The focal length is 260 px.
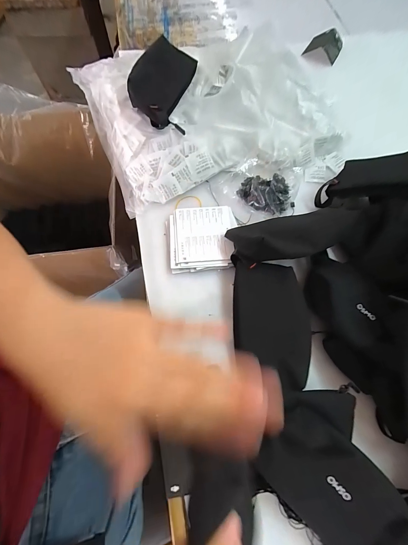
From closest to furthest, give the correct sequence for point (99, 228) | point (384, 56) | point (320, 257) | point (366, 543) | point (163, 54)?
1. point (366, 543)
2. point (320, 257)
3. point (163, 54)
4. point (384, 56)
5. point (99, 228)

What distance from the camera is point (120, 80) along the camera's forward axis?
51.0 centimetres

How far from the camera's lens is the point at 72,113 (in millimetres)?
815

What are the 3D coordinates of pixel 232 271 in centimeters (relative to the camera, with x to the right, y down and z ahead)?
(4.7, -0.2, 42.0)

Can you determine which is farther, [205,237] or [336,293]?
[205,237]

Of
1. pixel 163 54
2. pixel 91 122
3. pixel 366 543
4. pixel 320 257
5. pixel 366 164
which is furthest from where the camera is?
pixel 91 122

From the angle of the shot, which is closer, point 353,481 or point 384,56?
point 353,481

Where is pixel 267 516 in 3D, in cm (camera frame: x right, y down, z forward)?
(7.3, 28.1, 30.0)

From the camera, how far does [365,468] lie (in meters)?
0.272

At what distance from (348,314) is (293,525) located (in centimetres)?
25.5

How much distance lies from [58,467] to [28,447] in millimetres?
47

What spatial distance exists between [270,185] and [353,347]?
281 mm

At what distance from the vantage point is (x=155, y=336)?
18.2cm

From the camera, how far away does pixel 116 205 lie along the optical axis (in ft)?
2.237

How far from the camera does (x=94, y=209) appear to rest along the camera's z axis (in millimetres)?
1004

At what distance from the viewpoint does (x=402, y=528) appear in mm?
257

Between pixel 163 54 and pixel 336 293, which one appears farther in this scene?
pixel 163 54

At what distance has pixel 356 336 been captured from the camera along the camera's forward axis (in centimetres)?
33.7

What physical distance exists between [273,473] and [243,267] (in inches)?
9.98

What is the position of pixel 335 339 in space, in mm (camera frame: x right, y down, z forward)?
(180, 92, 354)

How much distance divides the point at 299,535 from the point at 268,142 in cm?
57.0

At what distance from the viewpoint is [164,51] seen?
0.505 m

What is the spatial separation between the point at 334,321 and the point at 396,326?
2.68 inches
